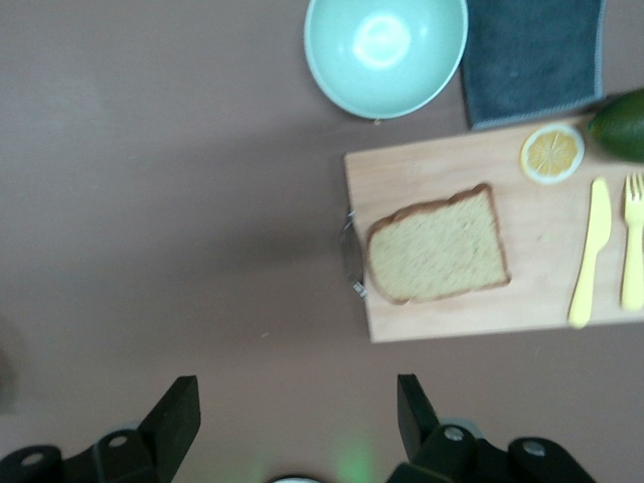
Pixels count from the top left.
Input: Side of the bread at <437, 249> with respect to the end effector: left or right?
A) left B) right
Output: B
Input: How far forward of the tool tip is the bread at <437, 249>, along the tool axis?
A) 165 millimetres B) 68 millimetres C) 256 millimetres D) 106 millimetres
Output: C
